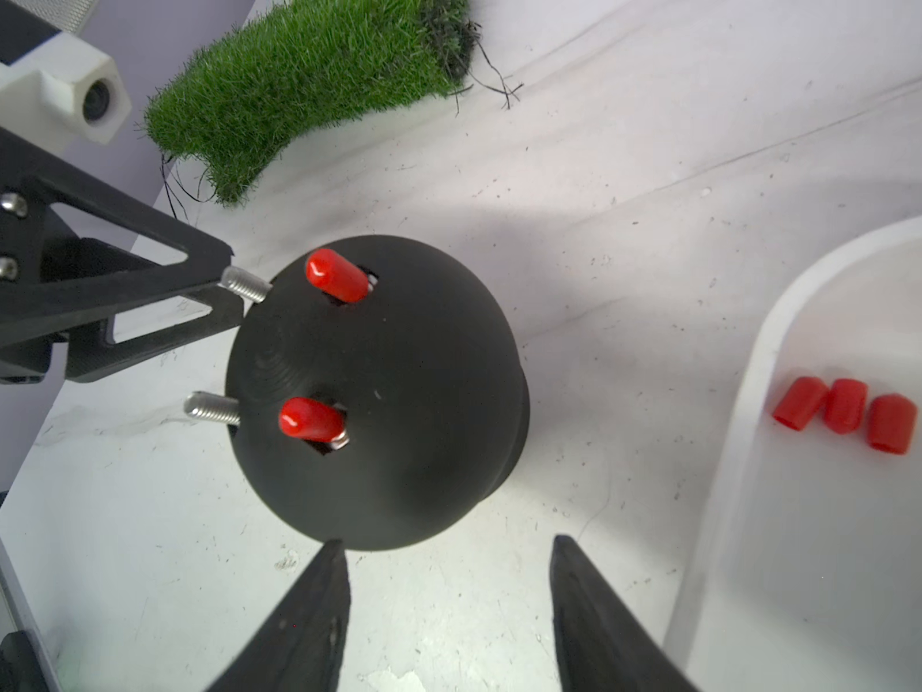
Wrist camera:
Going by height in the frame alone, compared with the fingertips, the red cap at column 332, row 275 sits higher.
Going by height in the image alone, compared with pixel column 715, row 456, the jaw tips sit lower.
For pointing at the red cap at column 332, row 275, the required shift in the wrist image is up.
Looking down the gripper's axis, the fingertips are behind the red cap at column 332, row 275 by 0.043 m.
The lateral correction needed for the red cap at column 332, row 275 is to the left.
